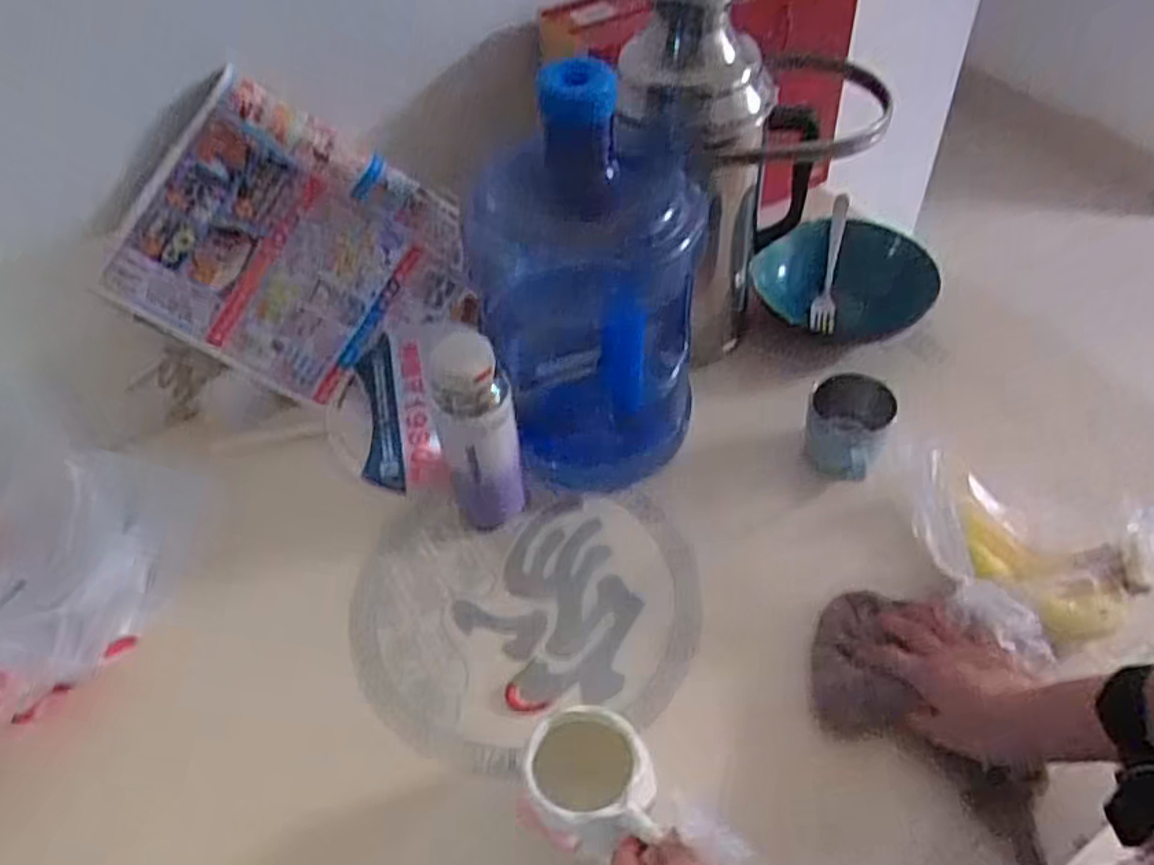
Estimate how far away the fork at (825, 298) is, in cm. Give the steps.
Endpoints: (838, 193), (820, 333)
Real size ≈ 16.2 cm
Size in pixels = √((838 − 820)² + (333 − 193)²) = 141 px
Focal length ≈ 840 px
Distance = focal length × real size / size in pixels = 840 × 16.2 / 141 = 96.5 cm
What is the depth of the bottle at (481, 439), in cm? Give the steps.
Endpoints: (456, 326), (496, 528)
Real size ≈ 18.1 cm
Size in pixels = √((496 − 456)² + (528 − 326)²) = 206 px
Distance = focal length × real size / size in pixels = 840 × 18.1 / 206 = 73.8 cm
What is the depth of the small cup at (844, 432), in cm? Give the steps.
Endpoints: (850, 371), (850, 480)
Real size ≈ 10.3 cm
Size in pixels = 480 − 371 = 109 px
Distance = focal length × real size / size in pixels = 840 × 10.3 / 109 = 79.4 cm
